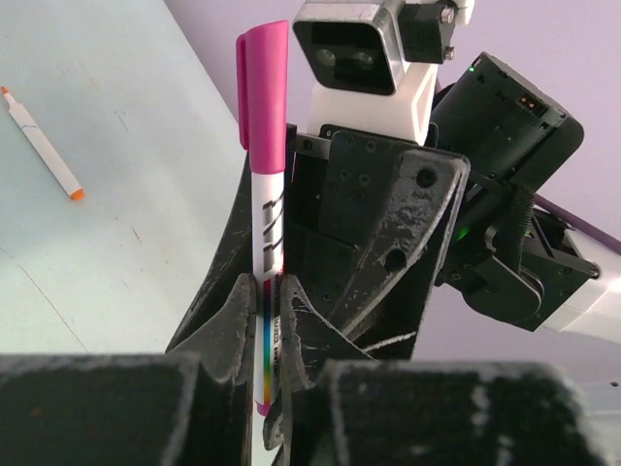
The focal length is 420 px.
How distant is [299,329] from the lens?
0.306 feet

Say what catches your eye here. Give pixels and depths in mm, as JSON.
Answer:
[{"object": "pen", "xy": [267, 223], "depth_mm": 129}]

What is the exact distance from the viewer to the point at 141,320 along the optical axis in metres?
0.357

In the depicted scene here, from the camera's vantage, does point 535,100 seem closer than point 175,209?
Yes

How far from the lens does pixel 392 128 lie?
0.609 ft

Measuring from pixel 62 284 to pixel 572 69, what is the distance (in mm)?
648

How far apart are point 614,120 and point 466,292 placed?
0.477m

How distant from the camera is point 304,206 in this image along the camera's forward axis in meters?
0.210

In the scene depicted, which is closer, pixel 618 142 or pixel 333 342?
pixel 333 342

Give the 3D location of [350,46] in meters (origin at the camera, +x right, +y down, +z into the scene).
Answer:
(0.015, -0.074, 0.166)

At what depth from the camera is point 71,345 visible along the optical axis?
29.7cm

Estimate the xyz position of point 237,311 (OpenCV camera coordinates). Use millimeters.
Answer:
(-19, 20, 105)

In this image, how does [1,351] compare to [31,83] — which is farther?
[31,83]

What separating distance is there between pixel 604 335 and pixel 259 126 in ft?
0.931

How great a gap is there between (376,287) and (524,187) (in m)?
0.133

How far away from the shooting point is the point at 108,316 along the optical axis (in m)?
0.332

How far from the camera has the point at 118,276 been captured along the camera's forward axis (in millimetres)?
357

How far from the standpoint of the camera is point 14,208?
11.90 inches
